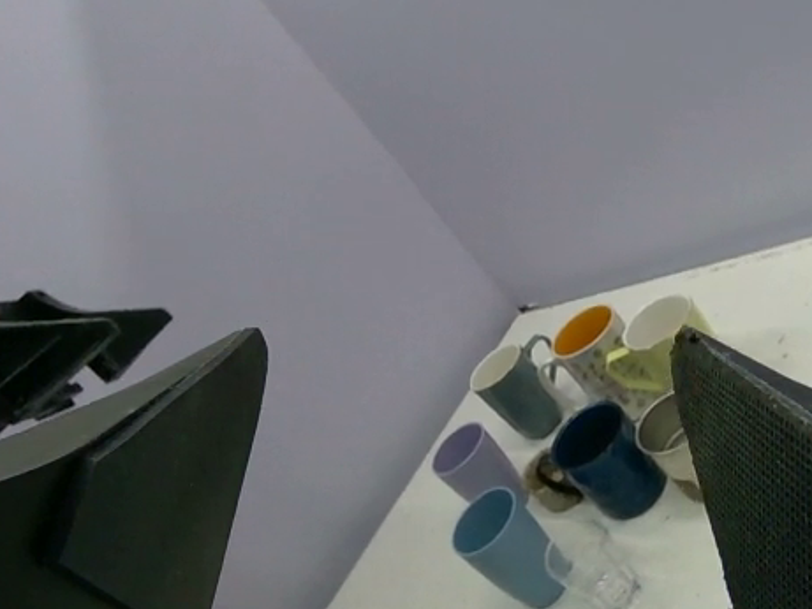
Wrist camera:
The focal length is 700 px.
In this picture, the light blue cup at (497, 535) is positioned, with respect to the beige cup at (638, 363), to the left.
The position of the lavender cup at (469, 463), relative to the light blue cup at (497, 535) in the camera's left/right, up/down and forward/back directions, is 26 mm to the left, 20 mm up and 148 mm forward.
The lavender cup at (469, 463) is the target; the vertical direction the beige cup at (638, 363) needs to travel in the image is down.
